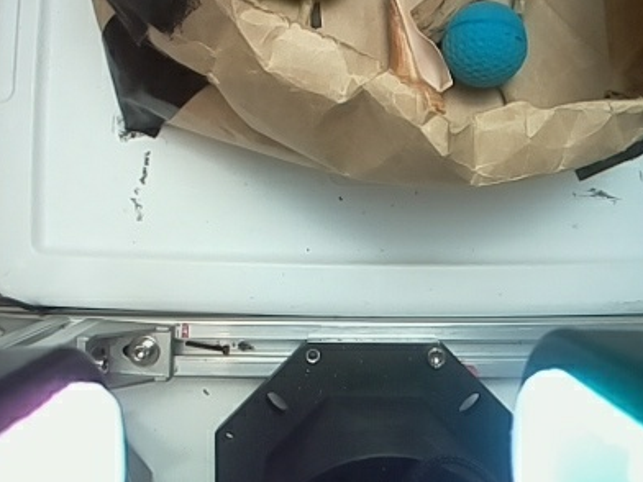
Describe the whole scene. A crumpled brown paper holder sits on a white surface, with a textured blue ball and a pointed, shell-like object in it. Along the bottom are a metal rail, a black plate with screws, and two dark parts with brightly glowing areas.
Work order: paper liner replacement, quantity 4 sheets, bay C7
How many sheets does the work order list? 4 sheets
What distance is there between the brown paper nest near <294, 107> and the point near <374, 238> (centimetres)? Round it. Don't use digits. Twelve centimetres
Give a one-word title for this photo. Gripper
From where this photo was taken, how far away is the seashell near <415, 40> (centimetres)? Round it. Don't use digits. Twenty-six centimetres
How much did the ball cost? Can't tell from the photo.
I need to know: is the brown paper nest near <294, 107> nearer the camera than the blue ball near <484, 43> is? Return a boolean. True
